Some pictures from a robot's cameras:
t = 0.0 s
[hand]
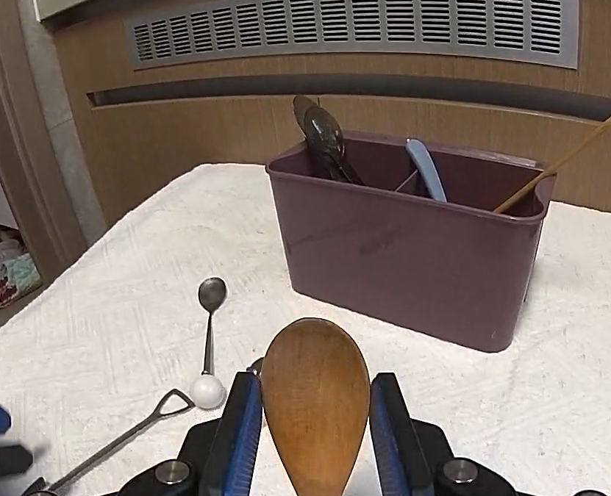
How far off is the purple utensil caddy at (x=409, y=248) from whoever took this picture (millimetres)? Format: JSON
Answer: {"result_mm": 273}
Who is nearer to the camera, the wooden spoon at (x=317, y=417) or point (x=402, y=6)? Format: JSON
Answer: {"result": "wooden spoon at (x=317, y=417)"}
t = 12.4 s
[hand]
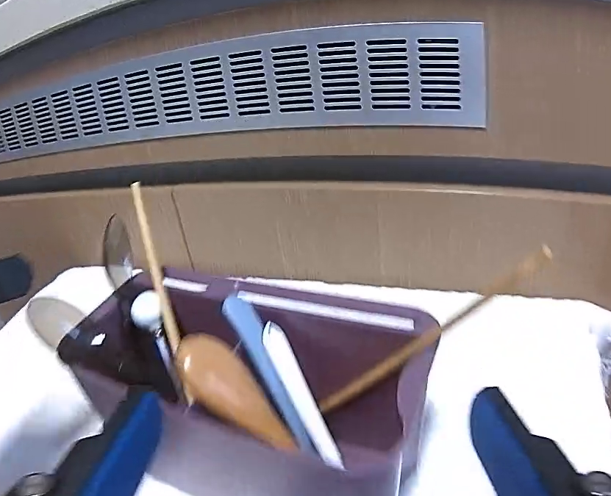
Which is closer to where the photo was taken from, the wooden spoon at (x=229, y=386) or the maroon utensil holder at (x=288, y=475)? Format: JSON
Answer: {"result": "maroon utensil holder"}
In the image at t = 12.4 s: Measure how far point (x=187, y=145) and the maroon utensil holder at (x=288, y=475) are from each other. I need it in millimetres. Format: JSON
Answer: {"result_mm": 316}
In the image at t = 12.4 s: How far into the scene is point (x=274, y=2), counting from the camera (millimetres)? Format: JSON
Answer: {"result_mm": 311}
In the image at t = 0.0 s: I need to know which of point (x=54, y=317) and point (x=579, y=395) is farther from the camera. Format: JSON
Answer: {"result": "point (x=54, y=317)"}
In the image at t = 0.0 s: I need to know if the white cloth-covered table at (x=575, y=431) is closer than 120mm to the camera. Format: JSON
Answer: {"result": false}
